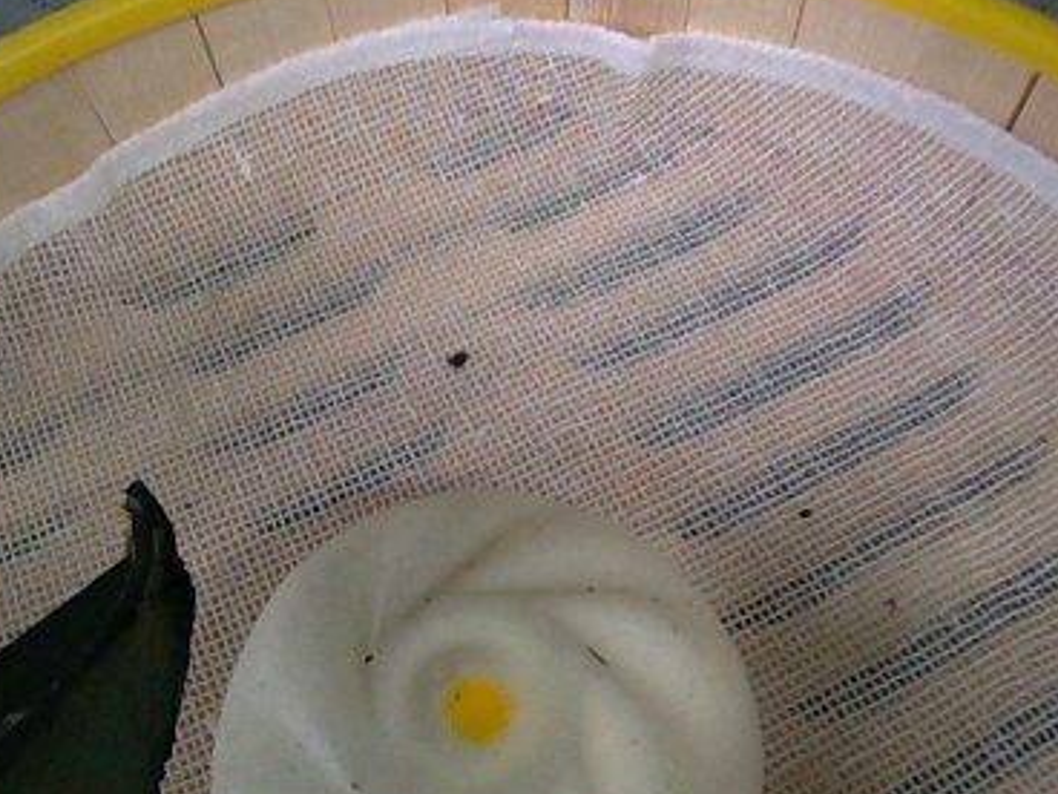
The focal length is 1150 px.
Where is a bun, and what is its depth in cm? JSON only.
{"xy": [484, 769], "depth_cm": 10.3}
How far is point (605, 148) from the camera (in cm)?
17.8
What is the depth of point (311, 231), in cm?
17.1
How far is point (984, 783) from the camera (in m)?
0.135
